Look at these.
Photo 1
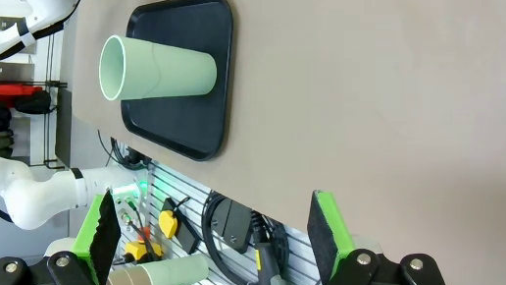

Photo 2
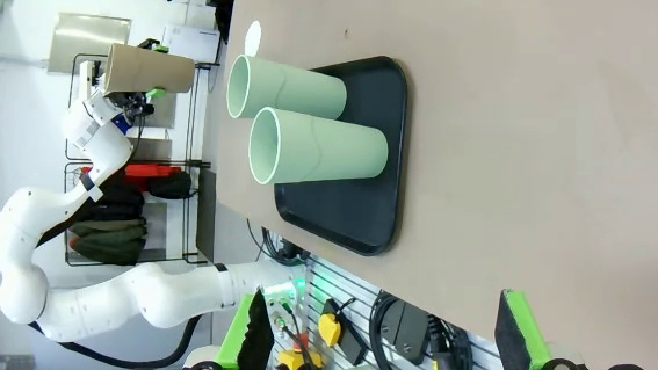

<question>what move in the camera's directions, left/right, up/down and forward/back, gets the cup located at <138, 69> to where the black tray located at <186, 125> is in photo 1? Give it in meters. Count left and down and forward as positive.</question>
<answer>-0.053, +0.080, +0.157</answer>
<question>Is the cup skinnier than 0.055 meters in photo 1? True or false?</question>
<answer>False</answer>
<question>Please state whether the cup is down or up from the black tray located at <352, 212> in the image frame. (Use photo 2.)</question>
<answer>up</answer>
